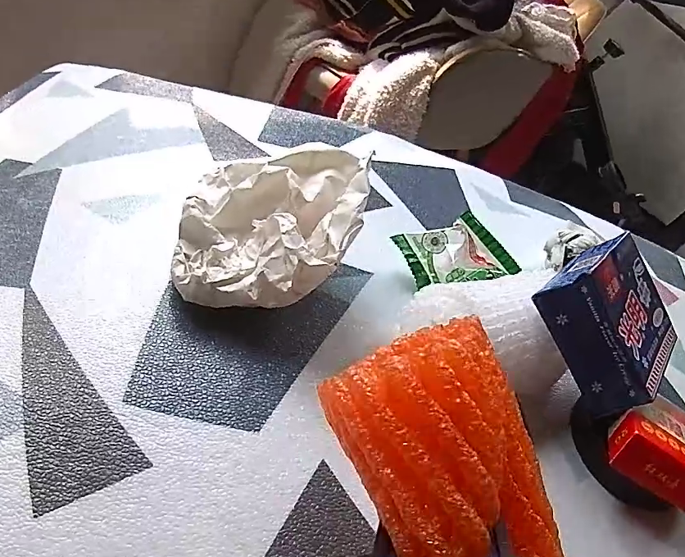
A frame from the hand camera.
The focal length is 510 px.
What depth does the camera see the spot at pixel (x=179, y=443) at, in mm? Just the number.
194

What depth does the camera see the spot at pixel (x=173, y=374) at, in mm? Just the number.
221

What depth does the camera see the spot at pixel (x=672, y=273) at, in mm? Just the number.
531

What depth does the camera see the spot at pixel (x=446, y=230) at, in mm? Just the number.
335

What depth does the camera see the spot at pixel (x=682, y=426) at, in mm? Just the number.
237

What depth does the camera see the spot at pixel (x=653, y=546) at, in mm? Just the number.
204

